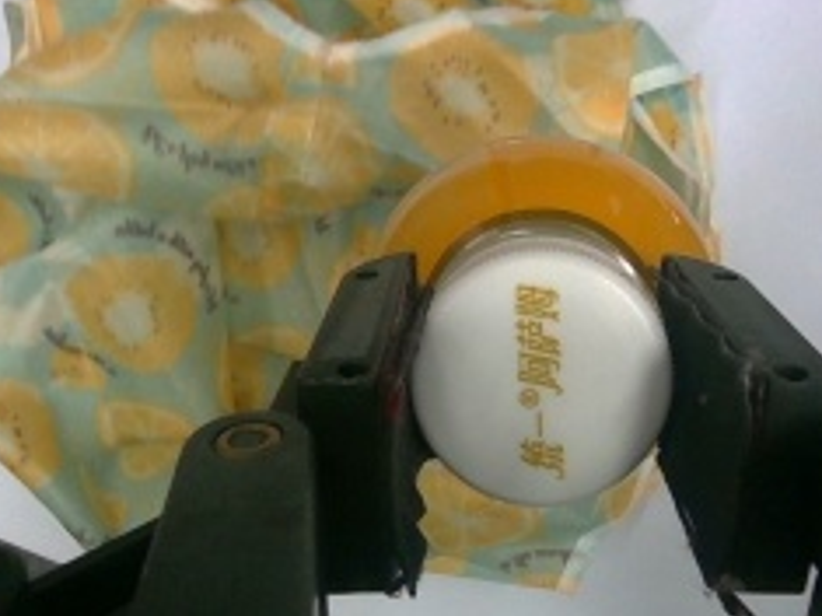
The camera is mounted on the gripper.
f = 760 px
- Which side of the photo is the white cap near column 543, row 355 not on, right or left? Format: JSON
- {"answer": "left"}
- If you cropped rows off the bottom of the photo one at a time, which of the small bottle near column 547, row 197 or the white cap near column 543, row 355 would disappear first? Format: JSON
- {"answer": "the white cap"}
